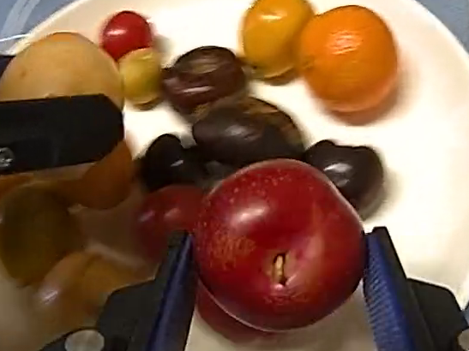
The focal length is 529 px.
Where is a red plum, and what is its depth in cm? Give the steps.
Pixel: (276, 240)
Edges: (219, 183), (334, 311)
Apparent span = √((334 − 219)² + (311 − 183)²) = 172 px
Physical span ≈ 3.7 cm
Distance from the camera = focal length × physical span ÷ apparent span = 529 × 3.7 ÷ 172 = 11.4 cm
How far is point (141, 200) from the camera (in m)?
0.211
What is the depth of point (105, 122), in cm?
13.6
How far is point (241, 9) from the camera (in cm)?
28.3
